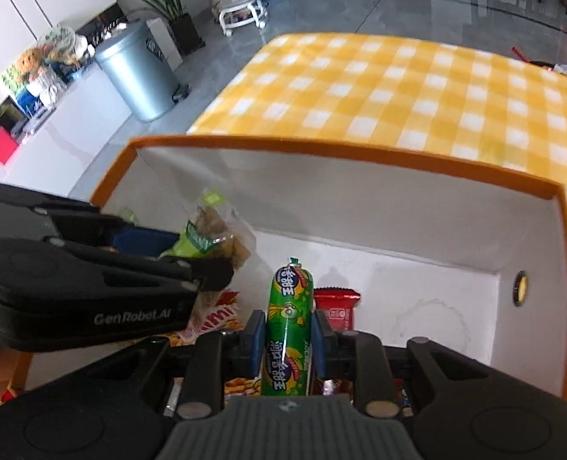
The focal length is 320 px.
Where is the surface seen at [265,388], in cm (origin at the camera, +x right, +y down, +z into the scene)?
(-0.8, 6.5, 11.9)

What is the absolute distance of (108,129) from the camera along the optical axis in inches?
48.19

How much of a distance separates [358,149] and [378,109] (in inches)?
8.07

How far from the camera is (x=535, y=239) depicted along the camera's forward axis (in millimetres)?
140

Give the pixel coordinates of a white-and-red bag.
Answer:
[217, 318]

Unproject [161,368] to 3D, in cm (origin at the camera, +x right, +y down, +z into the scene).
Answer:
(-3.2, 3.6, 7.4)

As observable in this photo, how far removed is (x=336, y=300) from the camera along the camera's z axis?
0.22 metres

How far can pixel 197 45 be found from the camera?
4.912 feet

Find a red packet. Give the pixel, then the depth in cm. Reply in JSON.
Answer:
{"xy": [336, 309], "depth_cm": 21.4}

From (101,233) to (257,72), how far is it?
364 mm

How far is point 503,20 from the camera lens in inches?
45.22

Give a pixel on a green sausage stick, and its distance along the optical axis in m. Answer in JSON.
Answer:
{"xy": [289, 322], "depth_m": 0.131}

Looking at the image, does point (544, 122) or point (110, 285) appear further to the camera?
point (544, 122)

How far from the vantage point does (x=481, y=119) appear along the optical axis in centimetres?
28.9

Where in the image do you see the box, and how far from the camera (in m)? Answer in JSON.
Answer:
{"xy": [379, 155], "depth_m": 0.156}

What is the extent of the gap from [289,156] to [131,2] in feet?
5.83

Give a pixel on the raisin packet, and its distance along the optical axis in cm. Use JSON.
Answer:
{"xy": [212, 232], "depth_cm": 17.5}

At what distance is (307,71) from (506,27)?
158.1 cm

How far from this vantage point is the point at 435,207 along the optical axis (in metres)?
0.17

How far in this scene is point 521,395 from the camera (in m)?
0.05

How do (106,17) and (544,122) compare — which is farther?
(106,17)

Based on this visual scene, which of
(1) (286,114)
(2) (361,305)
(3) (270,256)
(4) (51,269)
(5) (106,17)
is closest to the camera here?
(4) (51,269)

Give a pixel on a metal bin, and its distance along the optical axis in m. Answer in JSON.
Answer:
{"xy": [136, 74], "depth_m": 1.033}
